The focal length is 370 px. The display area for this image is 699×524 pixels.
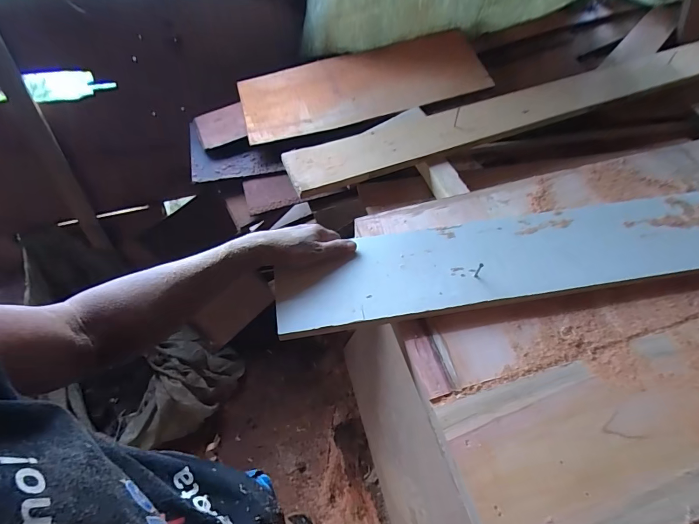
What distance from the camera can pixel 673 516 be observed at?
358mm

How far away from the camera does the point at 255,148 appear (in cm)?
83.8

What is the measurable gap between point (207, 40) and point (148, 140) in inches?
12.16

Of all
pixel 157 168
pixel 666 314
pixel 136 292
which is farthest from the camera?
pixel 157 168

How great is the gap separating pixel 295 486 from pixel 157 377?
0.55 m

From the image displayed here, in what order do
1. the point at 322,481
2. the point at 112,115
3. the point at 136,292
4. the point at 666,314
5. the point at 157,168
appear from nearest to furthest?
the point at 136,292, the point at 666,314, the point at 112,115, the point at 157,168, the point at 322,481

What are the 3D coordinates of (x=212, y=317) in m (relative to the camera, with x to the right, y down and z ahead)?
(-0.433, 0.174, 1.159)

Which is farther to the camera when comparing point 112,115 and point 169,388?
point 169,388

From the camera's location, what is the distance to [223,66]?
933 mm

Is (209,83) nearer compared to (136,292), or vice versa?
(136,292)

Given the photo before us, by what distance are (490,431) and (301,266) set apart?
0.30 metres

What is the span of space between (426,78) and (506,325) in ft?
2.20

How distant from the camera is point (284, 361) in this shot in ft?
4.16

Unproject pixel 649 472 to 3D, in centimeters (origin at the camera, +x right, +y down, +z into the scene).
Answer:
(31.0, 21.8, 37.9)

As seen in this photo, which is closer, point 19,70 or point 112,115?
point 19,70

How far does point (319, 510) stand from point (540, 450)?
967 mm

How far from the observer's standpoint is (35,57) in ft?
2.51

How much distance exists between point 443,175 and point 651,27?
850 mm

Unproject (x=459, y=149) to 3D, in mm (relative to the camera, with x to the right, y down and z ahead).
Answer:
(220, -226, 736)

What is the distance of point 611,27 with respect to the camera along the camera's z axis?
3.349 feet

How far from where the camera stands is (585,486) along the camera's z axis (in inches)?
14.77

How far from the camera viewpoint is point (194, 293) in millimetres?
430

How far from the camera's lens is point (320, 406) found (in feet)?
4.08
